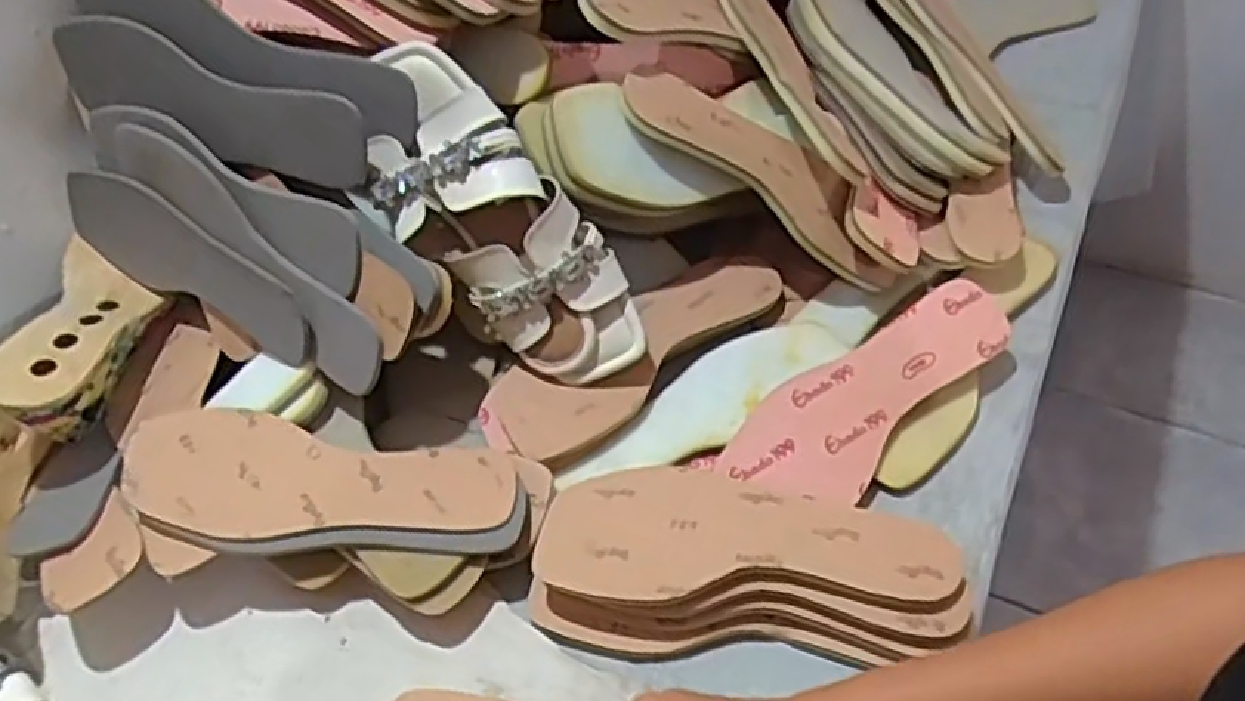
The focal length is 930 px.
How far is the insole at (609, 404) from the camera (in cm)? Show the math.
Edges: (486, 442), (781, 279)
True size ≈ 23.5 cm
Size in pixels = sqrt((781 - 486)^2 + (442 - 279)^2) = 337 px
Distance = focal length * true size / size in pixels = 930 * 23.5 / 337 = 64.9 cm
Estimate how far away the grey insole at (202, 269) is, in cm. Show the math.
Edges: (68, 180), (308, 354)
True size ≈ 20.4 cm
Size in pixels = sqrt((308 - 68)^2 + (354 - 180)^2) = 296 px
Distance = focal length * true size / size in pixels = 930 * 20.4 / 296 = 64.1 cm
